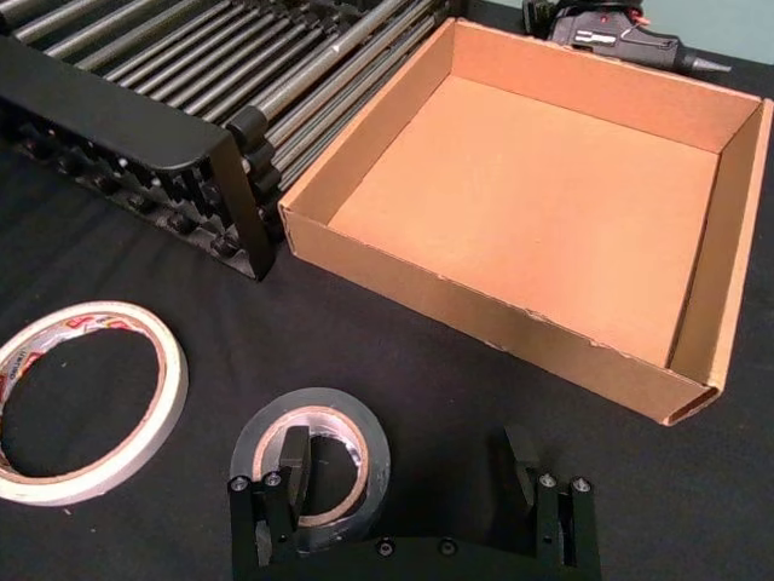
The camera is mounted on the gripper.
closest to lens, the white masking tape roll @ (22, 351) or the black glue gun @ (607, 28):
The white masking tape roll.
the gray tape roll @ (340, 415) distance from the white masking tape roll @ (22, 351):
16.0 centimetres.
